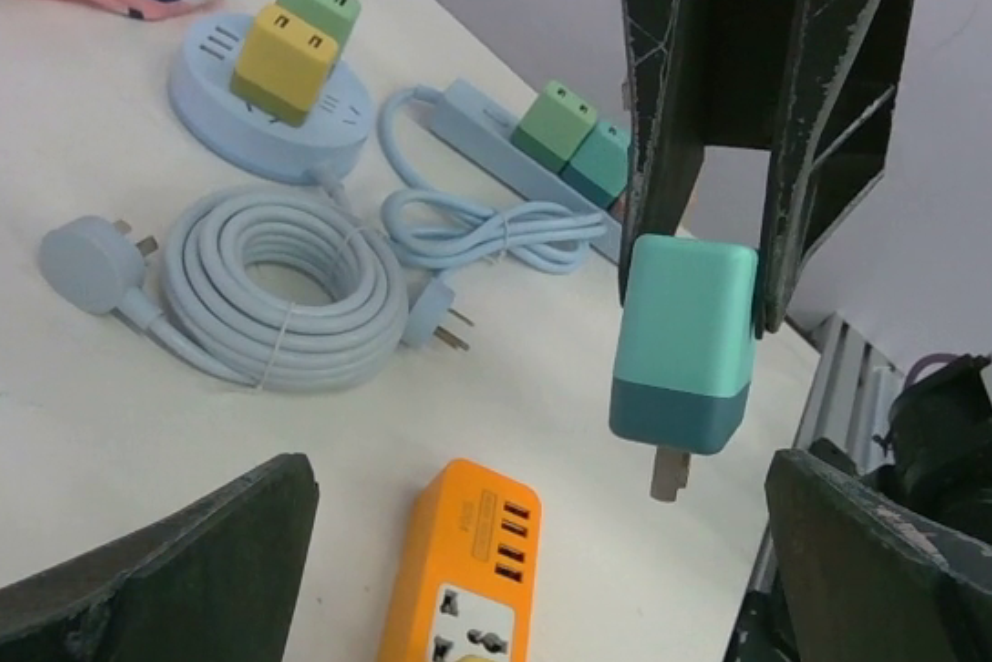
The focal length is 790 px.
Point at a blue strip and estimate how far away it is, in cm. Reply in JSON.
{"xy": [502, 126], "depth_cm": 54.0}
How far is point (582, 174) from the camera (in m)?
0.53
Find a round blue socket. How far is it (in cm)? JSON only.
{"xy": [287, 146], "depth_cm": 41.2}
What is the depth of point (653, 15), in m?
0.18
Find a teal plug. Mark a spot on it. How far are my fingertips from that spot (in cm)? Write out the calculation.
Where the fingertips would meet: at (540, 468), depth ≈ 14.9 cm
Teal plug: at (686, 340), depth ≈ 16.7 cm
Forward = object depth - fingertip depth = 16.7 - 14.9 = 1.8 cm
Right of the fingertips ≈ 3.1 cm
Down from the fingertips ≈ -2.5 cm
Straight-line distance = √(forward² + right² + down²) = √(1.8² + 3.1² + (-2.5)²) = 4.4 cm
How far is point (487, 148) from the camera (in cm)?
53.5
